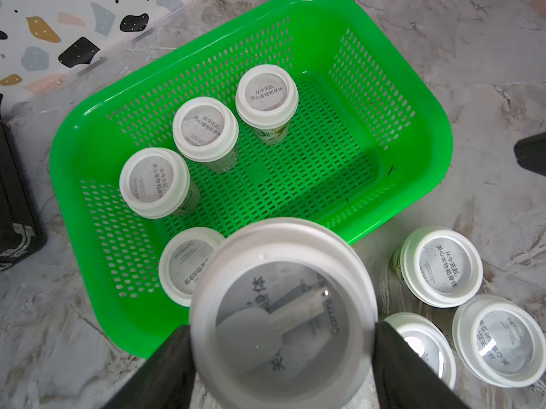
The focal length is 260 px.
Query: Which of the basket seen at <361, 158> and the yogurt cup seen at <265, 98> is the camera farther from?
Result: The basket
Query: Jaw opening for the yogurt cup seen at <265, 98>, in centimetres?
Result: 6.7 cm
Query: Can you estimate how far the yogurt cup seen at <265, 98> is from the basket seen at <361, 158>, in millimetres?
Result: 148 mm
